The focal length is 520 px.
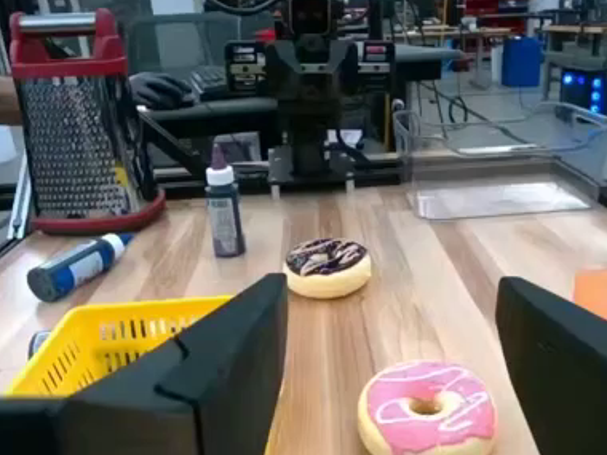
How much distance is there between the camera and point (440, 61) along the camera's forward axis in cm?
121.6

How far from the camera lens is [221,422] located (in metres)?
0.069

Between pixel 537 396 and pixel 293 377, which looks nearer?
pixel 537 396

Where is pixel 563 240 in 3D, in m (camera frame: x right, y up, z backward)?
(0.286, -0.014, -0.549)

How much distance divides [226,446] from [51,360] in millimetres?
311

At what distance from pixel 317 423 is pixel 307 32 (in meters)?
0.411

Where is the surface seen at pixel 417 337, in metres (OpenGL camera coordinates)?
(0.092, -0.088, -0.413)

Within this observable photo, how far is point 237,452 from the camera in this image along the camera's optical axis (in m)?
0.076

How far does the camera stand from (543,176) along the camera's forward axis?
24.35 inches

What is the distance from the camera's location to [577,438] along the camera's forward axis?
7.5 cm

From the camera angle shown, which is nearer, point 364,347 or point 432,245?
point 364,347

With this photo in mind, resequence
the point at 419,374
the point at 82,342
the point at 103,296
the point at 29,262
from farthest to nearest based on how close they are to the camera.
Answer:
the point at 29,262
the point at 103,296
the point at 82,342
the point at 419,374

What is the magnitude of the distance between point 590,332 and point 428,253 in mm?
480

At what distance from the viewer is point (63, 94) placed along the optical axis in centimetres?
63.0

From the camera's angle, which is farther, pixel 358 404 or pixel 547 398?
pixel 358 404

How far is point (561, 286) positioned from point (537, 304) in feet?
1.398

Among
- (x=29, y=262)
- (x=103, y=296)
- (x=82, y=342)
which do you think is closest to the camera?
(x=82, y=342)

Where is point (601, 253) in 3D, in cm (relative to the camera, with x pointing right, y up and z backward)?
(30.9, -2.7, -51.4)

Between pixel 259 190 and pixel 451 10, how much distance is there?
15.439 ft

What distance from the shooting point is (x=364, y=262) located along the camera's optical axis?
48.2 centimetres

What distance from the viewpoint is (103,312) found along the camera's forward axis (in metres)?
0.378

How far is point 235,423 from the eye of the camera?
75 mm

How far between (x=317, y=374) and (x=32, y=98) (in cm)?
48.9
